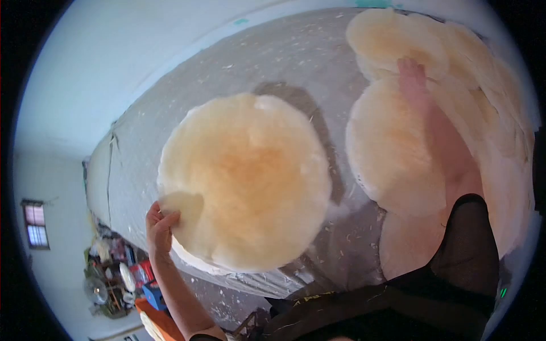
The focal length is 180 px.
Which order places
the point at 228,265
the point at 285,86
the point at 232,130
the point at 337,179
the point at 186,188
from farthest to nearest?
the point at 285,86 > the point at 337,179 > the point at 232,130 > the point at 186,188 > the point at 228,265

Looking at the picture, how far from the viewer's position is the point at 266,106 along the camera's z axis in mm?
376

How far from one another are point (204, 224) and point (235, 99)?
0.283 m

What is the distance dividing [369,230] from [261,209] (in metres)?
0.262

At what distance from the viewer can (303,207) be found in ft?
1.089

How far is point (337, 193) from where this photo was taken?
15.56 inches

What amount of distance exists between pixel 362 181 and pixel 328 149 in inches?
4.44

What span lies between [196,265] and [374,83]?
2.531 ft

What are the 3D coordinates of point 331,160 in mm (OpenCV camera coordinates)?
(123, -24, 405)

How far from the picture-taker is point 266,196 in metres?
0.329

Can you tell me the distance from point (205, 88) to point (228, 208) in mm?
492

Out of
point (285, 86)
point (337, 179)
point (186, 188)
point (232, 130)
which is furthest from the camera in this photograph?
point (285, 86)

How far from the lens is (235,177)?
332mm

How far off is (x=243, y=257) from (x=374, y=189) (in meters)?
0.313

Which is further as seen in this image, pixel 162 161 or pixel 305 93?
pixel 305 93

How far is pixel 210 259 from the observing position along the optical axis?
271 mm

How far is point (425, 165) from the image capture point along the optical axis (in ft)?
1.011

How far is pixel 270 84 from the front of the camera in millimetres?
474

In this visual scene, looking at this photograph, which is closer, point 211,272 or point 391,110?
point 391,110

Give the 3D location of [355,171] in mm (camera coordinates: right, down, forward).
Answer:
(174, 2, 380)

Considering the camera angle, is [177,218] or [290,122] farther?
[290,122]

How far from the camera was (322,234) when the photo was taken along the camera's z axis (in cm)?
39.0

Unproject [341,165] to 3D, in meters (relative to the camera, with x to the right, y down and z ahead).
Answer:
(0.146, -0.012, 0.394)
